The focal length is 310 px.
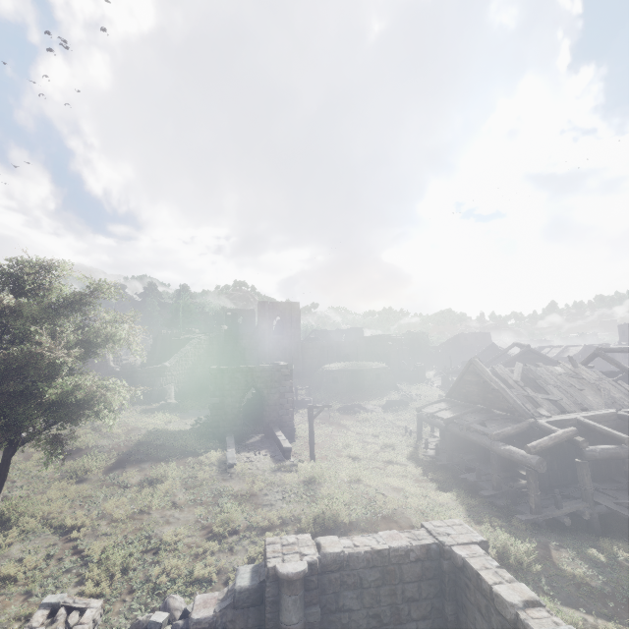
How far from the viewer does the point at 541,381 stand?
19156 mm

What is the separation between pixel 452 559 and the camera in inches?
328

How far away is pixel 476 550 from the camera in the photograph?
8.23 meters

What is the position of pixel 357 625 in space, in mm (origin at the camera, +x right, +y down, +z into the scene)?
(1096, 7974, 8062)

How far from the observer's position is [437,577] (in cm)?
853

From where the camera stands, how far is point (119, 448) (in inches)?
714

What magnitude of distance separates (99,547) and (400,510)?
36.9ft

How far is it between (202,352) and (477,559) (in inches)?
1413

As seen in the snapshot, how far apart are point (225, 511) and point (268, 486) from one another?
2519mm

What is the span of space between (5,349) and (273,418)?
15448 mm

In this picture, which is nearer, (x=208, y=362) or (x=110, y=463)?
(x=110, y=463)

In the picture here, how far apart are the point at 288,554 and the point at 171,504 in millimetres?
7904

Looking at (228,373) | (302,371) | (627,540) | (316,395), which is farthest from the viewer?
(302,371)

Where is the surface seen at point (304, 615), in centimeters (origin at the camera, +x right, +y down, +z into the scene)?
(-25, 726, 758)

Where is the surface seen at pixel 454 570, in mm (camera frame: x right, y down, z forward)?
(3709, 6780, 8328)

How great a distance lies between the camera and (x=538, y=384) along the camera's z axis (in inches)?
750

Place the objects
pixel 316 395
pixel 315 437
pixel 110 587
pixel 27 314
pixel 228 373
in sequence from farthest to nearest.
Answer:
pixel 316 395 > pixel 315 437 > pixel 228 373 > pixel 27 314 > pixel 110 587

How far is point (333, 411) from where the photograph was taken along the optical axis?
3175 centimetres

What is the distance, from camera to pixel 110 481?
15188 millimetres

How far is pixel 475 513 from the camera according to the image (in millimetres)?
13641

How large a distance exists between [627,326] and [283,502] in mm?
60960

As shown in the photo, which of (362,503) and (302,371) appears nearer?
(362,503)

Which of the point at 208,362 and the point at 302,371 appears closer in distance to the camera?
the point at 208,362
